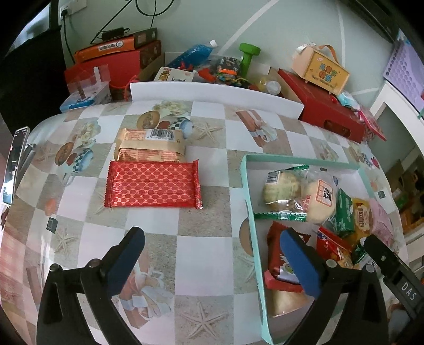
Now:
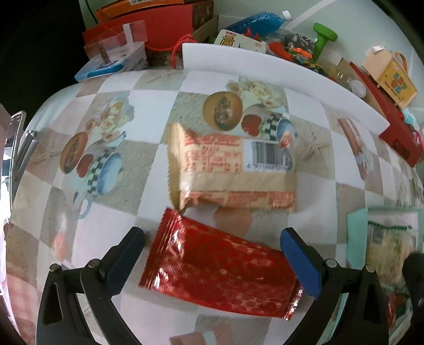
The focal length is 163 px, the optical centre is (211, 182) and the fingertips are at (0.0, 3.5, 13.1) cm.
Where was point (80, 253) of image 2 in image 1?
[63, 205]
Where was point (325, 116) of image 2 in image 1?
[223, 112]
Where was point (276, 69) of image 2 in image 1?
[188, 90]
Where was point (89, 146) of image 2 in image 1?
[74, 149]
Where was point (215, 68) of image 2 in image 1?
[150, 98]
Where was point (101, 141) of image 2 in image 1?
[82, 145]
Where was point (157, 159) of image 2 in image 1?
[111, 150]
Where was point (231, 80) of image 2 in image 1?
[156, 103]
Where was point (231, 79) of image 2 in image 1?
[156, 103]
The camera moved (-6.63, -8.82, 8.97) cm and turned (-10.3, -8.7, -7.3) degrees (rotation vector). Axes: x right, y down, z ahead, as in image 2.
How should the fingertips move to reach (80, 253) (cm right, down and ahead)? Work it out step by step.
In image 1: (63, 205)
Lens distortion: too large to triangulate
Depth by eye ≈ 10.2 cm
Right of the camera ≈ -11.9 cm
Down from the camera ≈ 6.5 cm
From the fingertips = (right, down, depth) - fingertips = (-11.9, 6.5, 10.2) - (0.0, 3.5, 13.1) = (-11.9, 3.0, -2.9) cm
Would the fingertips close on that exact spot? no
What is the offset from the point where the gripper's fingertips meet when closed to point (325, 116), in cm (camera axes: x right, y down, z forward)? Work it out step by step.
In image 1: (223, 112)
Lens distortion: too large to triangulate
Depth by eye ≈ 16.4 cm
Right of the camera ≈ 15.1 cm
Down from the camera ≈ -8.7 cm
From the fingertips = (right, down, depth) - fingertips = (15.1, -8.7, 16.4) - (0.0, 3.5, 13.1) = (15.1, -12.2, 3.3) cm
Would the fingertips close on that exact spot? no
